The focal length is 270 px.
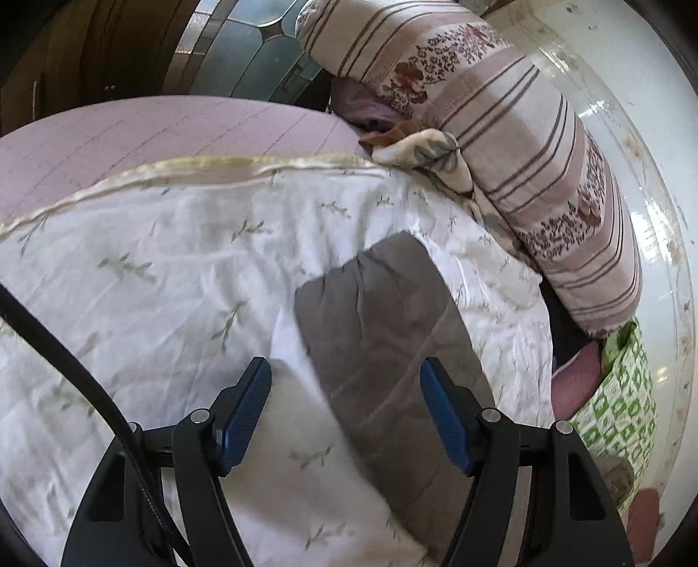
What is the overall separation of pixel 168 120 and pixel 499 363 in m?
0.406

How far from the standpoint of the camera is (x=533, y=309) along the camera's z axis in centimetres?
37.4

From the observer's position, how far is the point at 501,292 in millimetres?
330

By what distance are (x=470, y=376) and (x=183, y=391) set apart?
0.187 metres

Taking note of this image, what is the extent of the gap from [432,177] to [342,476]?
308mm

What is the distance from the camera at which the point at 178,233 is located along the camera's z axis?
0.333 ft

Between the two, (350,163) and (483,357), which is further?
(483,357)

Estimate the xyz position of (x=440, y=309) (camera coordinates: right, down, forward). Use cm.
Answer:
(6.8, 1.3, 18.8)

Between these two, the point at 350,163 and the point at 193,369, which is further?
the point at 350,163

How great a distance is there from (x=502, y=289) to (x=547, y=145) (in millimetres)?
210

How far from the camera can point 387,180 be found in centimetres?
24.5

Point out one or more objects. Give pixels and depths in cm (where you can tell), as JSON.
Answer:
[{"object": "striped floral rolled quilt", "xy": [523, 152], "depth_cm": 24.5}, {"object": "pink mattress cover", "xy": [152, 130], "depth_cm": 11.3}, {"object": "black cable", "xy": [65, 362]}, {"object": "white leaf-print bedsheet", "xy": [174, 271], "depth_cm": 9.6}]

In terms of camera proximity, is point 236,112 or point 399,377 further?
point 236,112

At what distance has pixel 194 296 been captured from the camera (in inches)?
3.92

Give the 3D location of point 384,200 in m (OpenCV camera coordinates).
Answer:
(0.034, -0.083, 0.234)

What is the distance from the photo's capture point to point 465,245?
0.965ft

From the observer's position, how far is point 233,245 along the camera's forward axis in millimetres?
121

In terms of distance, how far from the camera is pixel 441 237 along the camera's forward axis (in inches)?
10.84
